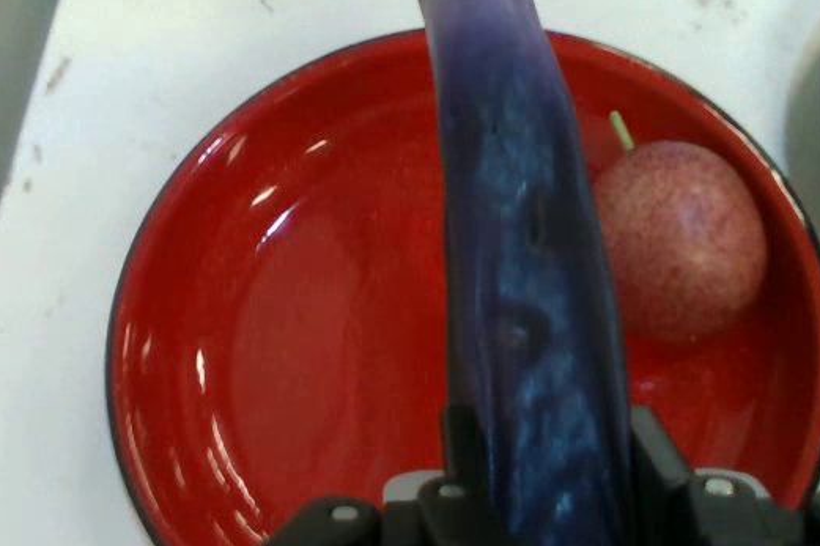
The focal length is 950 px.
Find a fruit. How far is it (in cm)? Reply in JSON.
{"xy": [682, 243], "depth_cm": 29.5}
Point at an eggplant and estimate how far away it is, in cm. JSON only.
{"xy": [526, 312], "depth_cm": 17.4}
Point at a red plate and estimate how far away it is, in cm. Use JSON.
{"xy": [298, 345], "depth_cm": 36.0}
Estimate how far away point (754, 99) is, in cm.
37.4
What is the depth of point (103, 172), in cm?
40.7
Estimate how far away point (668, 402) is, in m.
0.332
